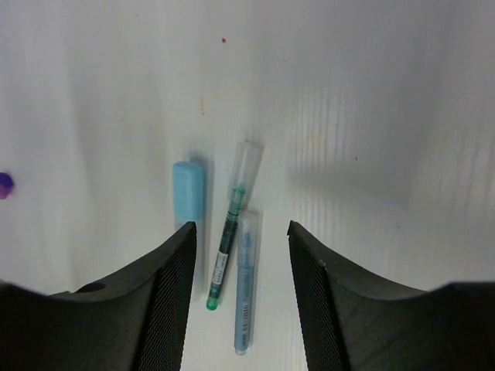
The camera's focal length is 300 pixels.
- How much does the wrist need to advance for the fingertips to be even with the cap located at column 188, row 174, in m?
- Still 0.063 m.
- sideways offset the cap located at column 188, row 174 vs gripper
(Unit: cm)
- It's 3.8 cm left.
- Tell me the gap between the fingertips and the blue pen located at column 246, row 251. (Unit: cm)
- Roughly 7.0 cm.
